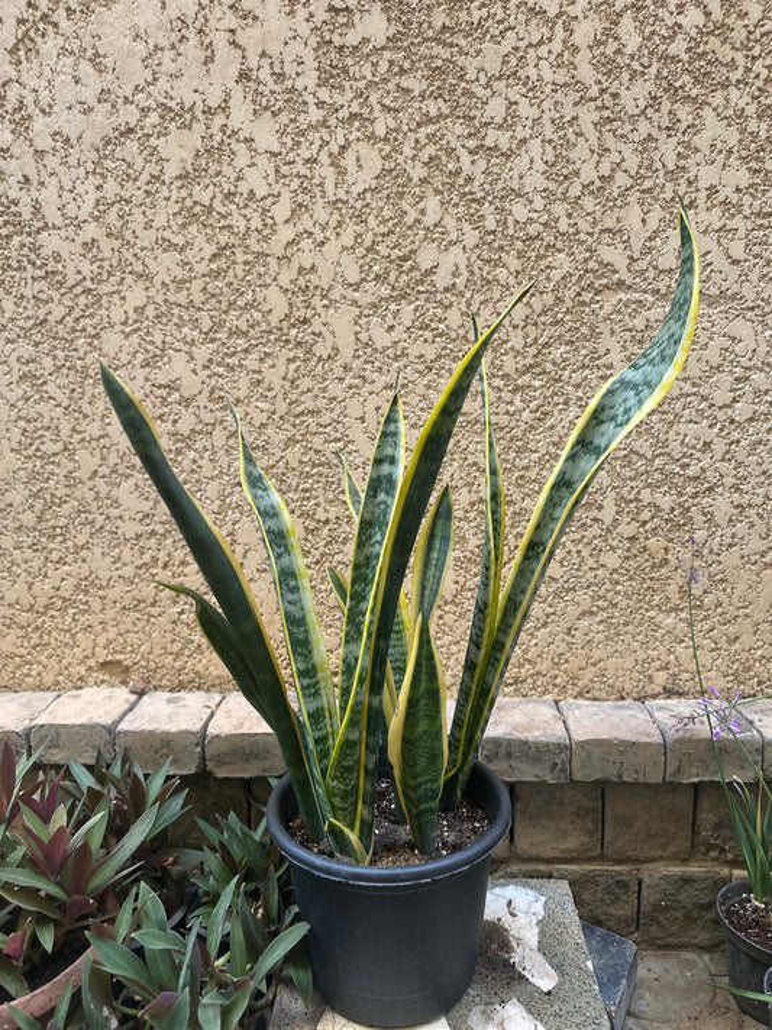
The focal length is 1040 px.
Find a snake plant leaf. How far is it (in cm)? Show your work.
Pixel: (575, 481)
Endpoints: (449, 759), (688, 220)
Span in the image = sqrt((688 - 449)^2 + (759 - 220)^2) = 590 px
Actual span ≈ 59.3 cm
Distance = focal length * actual span / span in the image = 1040 * 59.3 / 590 = 104.5 cm
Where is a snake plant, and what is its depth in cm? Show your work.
Pixel: (380, 599)
Endpoints: (281, 743), (687, 222)
Span in the image = sqrt((687 - 281)^2 + (743 - 222)^2) = 661 px
Actual span ≈ 67.1 cm
Distance = focal length * actual span / span in the image = 1040 * 67.1 / 661 = 105.6 cm
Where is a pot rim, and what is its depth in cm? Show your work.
Pixel: (399, 875)
Endpoints: (280, 849), (509, 829)
Span in the image = sqrt((509 - 280)^2 + (849 - 829)^2) = 230 px
Actual span ≈ 23.1 cm
Distance = focal length * actual span / span in the image = 1040 * 23.1 / 230 = 104.5 cm
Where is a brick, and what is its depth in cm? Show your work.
Pixel: (701, 746)
Endpoints: (646, 706), (759, 762)
Span in the image = sqrt((759 - 646)^2 + (762 - 706)^2) = 126 px
Actual span ≈ 16.7 cm
Distance = focal length * actual span / span in the image = 1040 * 16.7 / 126 = 137.8 cm
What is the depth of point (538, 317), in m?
1.426
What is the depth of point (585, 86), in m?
1.378
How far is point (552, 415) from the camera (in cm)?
144.5
